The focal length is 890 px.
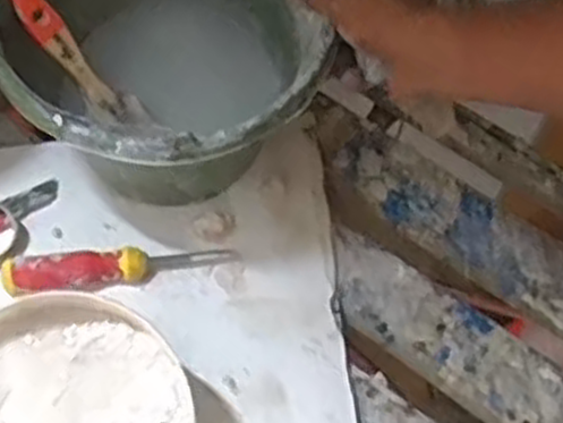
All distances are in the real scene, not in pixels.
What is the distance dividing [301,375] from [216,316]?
79 millimetres

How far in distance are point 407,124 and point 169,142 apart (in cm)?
31.9

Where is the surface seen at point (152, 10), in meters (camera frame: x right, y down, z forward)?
(-0.108, -0.168, 0.736)

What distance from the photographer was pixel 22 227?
71.5 centimetres

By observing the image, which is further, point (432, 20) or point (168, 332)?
point (168, 332)

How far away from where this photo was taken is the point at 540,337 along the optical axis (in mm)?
727

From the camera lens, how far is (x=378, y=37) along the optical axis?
570 millimetres

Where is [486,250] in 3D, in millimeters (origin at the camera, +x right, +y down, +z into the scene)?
(169, 32, 743)

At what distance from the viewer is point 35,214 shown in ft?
2.361

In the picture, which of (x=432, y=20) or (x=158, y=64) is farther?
(x=158, y=64)

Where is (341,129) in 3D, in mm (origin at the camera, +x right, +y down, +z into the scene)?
(53, -72, 787)

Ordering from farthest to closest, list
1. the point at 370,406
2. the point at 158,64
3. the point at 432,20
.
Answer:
the point at 158,64 → the point at 370,406 → the point at 432,20

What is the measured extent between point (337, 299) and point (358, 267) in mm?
34

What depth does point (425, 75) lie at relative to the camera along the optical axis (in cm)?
56.2

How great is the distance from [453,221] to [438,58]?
0.231m

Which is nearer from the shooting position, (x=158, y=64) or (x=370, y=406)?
(x=370, y=406)

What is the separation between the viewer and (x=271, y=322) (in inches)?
27.31

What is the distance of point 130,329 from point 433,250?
0.901 feet

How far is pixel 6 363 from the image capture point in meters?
0.590

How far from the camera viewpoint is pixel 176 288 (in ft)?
2.291

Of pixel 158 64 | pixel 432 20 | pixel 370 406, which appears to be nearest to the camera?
pixel 432 20

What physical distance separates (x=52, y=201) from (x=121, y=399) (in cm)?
19.8

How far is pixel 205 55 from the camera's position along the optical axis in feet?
2.459
